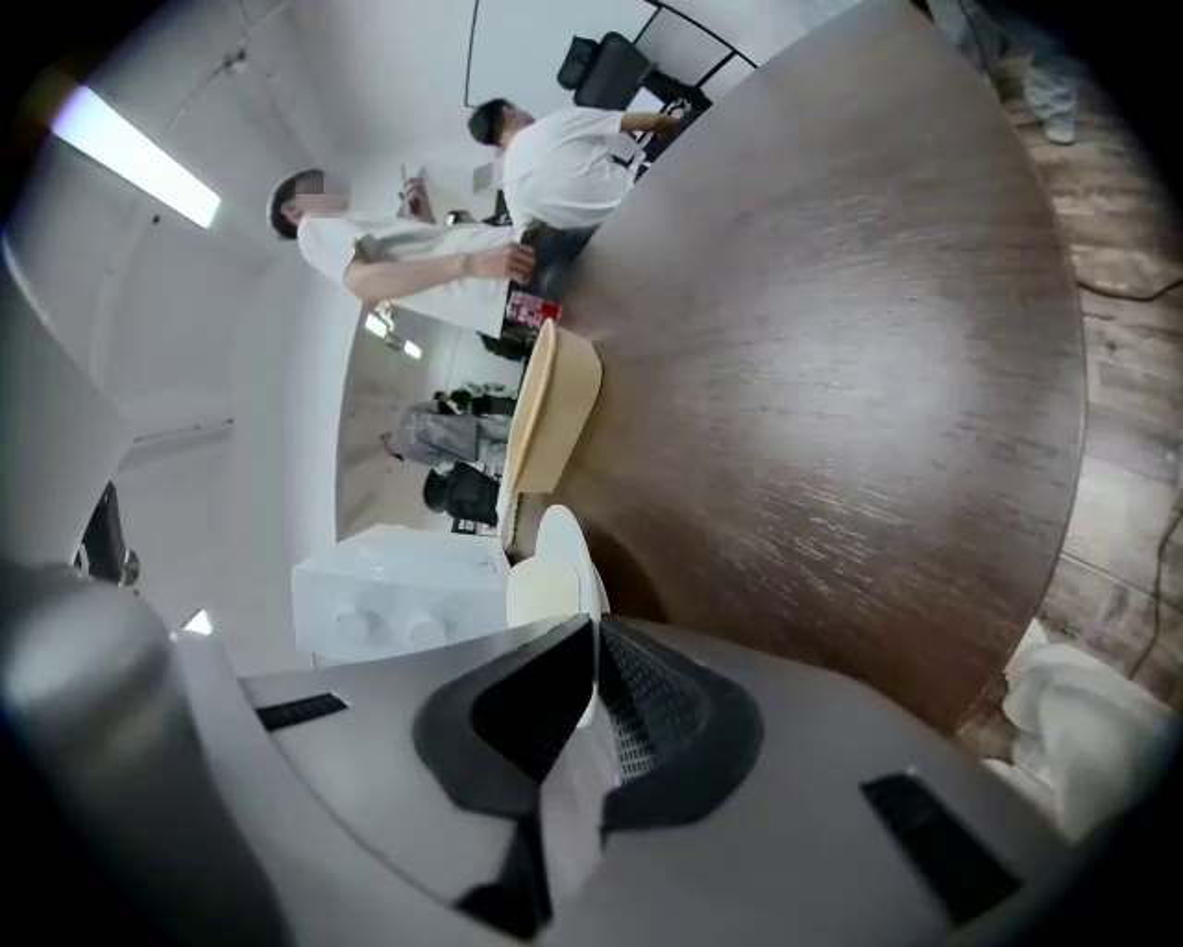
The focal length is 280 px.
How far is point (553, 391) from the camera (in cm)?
20.3
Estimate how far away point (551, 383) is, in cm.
20.0
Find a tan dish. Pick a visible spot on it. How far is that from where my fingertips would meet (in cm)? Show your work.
Where the fingertips would meet: at (579, 607), depth ≈ 10.7 cm
Tan dish: at (564, 372), depth ≈ 20.0 cm
Forward = object depth − fingertip depth = 20.0 − 10.7 = 9.3 cm
Right of the fingertips ≈ -1.7 cm
Down from the fingertips ≈ -13.0 cm
Straight-line distance = √(forward² + right² + down²) = √(9.3² + (-1.7)² + (-13.0)²) = 16.1 cm
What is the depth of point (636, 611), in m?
0.133
